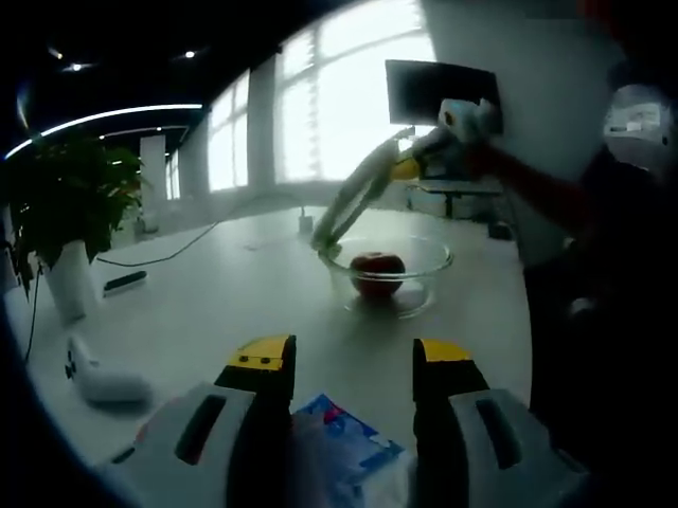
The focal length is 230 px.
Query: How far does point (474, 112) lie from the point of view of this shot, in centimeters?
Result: 23.7
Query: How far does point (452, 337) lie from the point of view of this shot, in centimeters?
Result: 20.5
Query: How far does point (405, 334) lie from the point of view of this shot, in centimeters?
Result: 21.9
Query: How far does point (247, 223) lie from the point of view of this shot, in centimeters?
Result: 95.2
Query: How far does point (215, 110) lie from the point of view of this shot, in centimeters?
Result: 317.0
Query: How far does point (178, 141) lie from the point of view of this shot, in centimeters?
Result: 411.2
